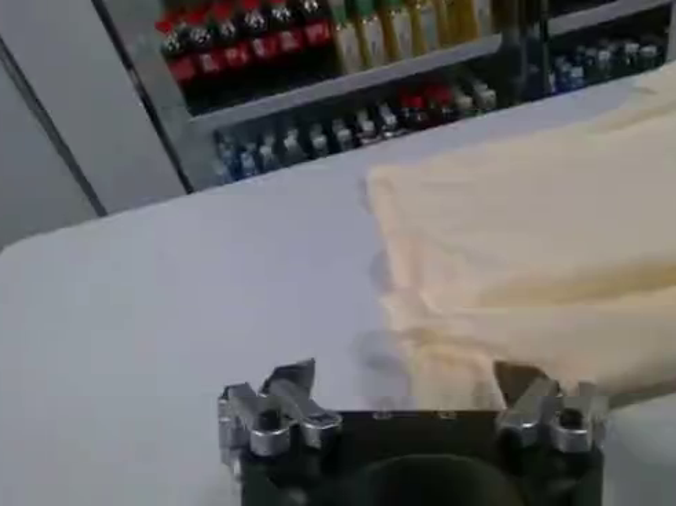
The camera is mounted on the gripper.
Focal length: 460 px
Operator: In this picture, how far from the camera is the shirt at <598, 234> in inches?
Robot: 12.0
Operator: Nearer to camera: pixel <426, 363>, or pixel <576, 47>?
Robot: pixel <426, 363>
Operator: Please tell me the depth of pixel <526, 127> as seen from the camera. Report lengths in inches.
Robot: 19.1
Operator: Which is nearer to the camera, would you say: pixel <28, 138> or pixel <183, 228>?
Robot: pixel <183, 228>
Operator: I'm wondering how far the shirt at <598, 234> is from pixel <10, 176>. Report lengths in inches.
Robot: 88.2
Operator: Do you think pixel <321, 57> or pixel <10, 176> is closer to the camera?
Robot: pixel <321, 57>
Operator: Straight-line distance, pixel <28, 138> to pixel <183, 228> in inches?
Robot: 69.7
